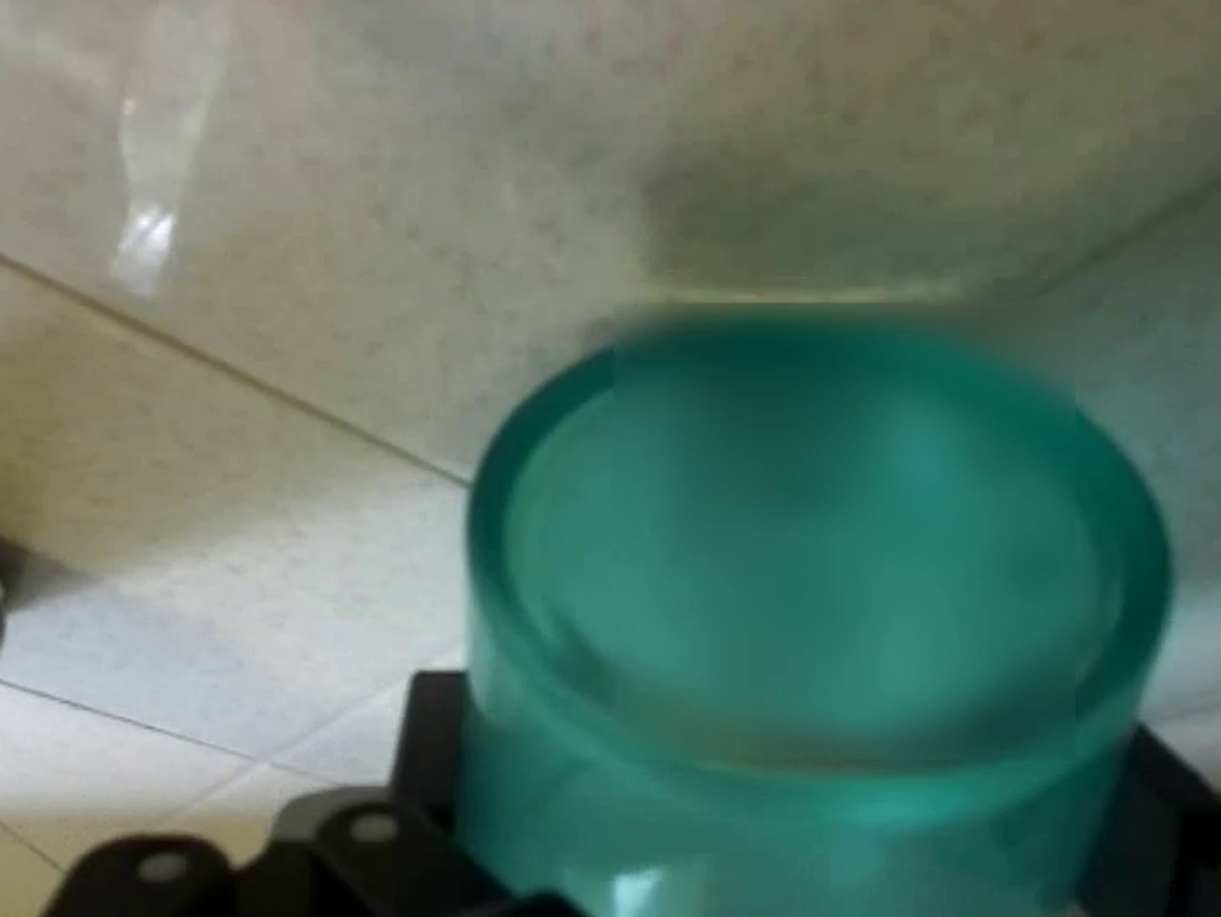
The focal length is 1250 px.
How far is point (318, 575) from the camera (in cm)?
19.5
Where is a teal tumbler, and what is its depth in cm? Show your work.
Pixel: (823, 553)
Endpoints: (473, 653), (1144, 677)
Size in the image = sqrt((1144 - 473)^2 + (677 - 653)^2) = 671 px
Physical size ≈ 6.4 cm
Depth = focal length * physical size / size in the image = 1250 * 6.4 / 671 = 11.9 cm
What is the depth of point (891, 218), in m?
0.132
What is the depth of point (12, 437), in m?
0.166
